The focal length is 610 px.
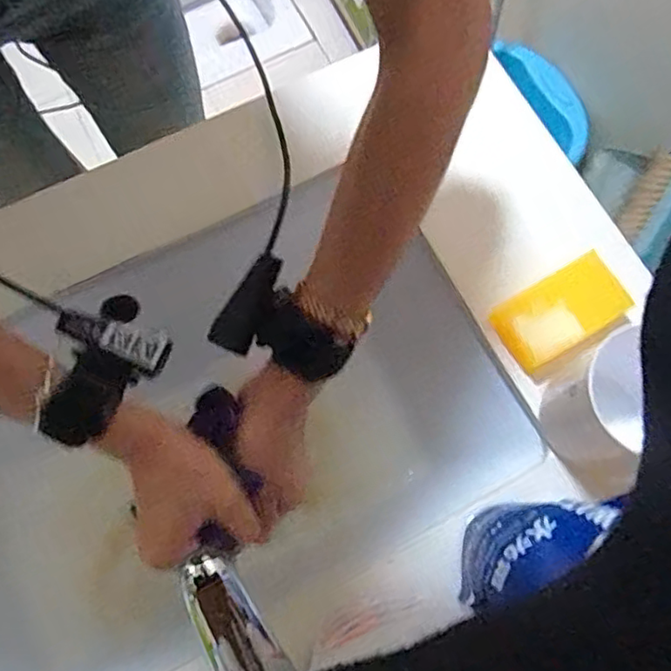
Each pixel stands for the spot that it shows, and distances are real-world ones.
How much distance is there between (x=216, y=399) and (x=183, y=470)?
0.181 feet

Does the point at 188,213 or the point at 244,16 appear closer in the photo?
the point at 188,213

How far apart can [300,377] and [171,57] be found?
0.42 m

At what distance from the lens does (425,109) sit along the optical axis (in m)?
0.33

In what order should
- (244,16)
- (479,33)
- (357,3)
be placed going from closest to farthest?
(479,33) → (357,3) → (244,16)

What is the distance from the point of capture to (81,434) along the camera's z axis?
375mm

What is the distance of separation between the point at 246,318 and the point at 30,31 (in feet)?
1.17

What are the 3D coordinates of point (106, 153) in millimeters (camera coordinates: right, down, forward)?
(-453, -360, 1201)

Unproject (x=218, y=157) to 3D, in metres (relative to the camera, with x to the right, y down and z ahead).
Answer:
(-0.156, -0.237, 0.805)

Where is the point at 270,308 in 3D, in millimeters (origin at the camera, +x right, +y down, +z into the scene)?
(-43, -18, 402)

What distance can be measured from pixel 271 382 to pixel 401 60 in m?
0.21

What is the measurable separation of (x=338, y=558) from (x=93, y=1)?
0.54 meters

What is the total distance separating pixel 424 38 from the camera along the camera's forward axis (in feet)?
1.04

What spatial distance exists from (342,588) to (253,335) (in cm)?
26.3

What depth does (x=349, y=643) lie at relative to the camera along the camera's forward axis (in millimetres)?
507

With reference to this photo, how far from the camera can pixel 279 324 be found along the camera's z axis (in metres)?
0.40

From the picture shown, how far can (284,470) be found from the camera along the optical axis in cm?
39.5

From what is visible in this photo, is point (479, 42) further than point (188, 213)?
No

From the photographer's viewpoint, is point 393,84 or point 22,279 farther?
point 22,279

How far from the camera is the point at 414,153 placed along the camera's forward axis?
0.34 meters

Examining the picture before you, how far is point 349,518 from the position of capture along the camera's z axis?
56.0cm

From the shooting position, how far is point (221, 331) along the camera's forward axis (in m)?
0.41

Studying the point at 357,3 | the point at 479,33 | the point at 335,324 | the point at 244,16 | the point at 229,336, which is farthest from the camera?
the point at 244,16
